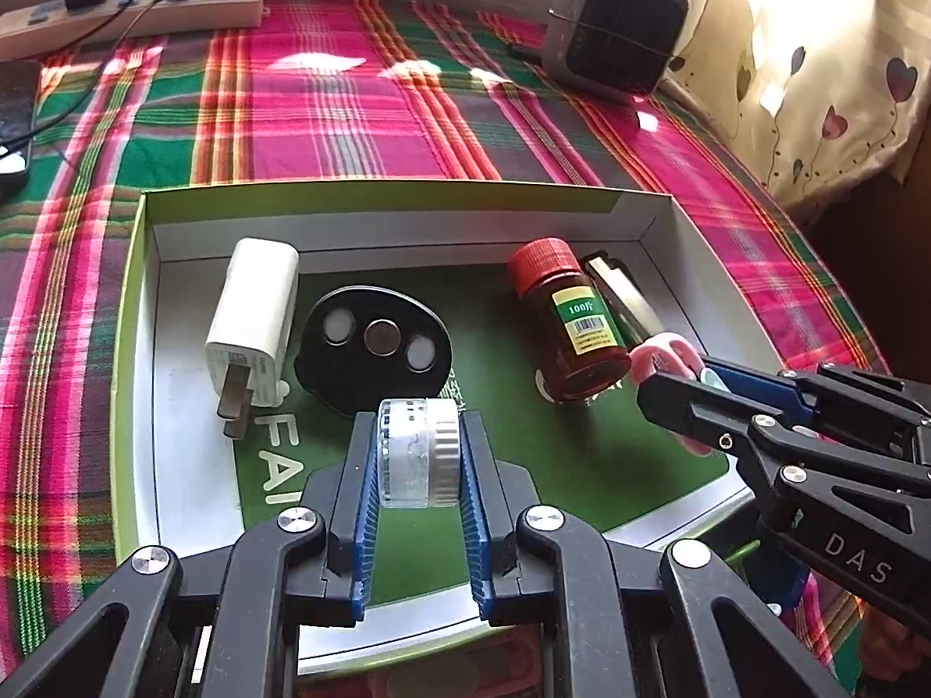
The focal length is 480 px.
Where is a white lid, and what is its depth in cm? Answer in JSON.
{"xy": [447, 455], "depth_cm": 10.3}
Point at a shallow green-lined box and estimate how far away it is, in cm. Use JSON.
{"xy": [392, 210], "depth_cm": 18.1}
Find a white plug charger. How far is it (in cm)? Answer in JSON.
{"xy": [253, 319], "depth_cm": 12.3}
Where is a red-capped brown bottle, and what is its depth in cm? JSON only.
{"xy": [575, 331], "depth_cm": 15.4}
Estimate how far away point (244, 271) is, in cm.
13.2
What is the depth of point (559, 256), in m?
0.176
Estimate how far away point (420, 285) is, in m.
0.190
